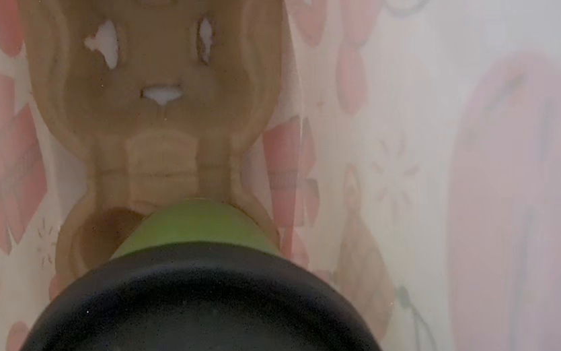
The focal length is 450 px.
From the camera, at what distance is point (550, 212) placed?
75mm

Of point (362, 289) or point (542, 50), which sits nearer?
point (542, 50)

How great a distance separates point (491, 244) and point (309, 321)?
3.4cm

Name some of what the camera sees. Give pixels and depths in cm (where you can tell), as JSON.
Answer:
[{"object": "held green cup", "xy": [190, 234]}, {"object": "inner carrier", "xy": [148, 47], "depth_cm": 19.9}]

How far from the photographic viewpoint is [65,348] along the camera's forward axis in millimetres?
75

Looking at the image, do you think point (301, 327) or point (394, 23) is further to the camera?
point (394, 23)

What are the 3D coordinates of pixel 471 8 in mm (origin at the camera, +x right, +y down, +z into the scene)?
(33, -27, 89)

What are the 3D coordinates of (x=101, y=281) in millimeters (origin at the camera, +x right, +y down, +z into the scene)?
(-33, 18, 77)

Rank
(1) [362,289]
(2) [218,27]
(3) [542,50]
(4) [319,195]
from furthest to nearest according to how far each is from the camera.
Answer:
(2) [218,27], (4) [319,195], (1) [362,289], (3) [542,50]

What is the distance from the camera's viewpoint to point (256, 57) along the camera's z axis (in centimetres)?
19.1

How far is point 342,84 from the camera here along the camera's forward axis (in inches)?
5.54

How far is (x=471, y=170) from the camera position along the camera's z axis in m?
0.092

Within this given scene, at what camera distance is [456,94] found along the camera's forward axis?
9.6 cm

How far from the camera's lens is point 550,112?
7.5 centimetres

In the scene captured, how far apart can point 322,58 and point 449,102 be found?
0.209 feet

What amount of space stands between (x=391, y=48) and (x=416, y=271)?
0.049 meters

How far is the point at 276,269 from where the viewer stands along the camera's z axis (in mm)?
81
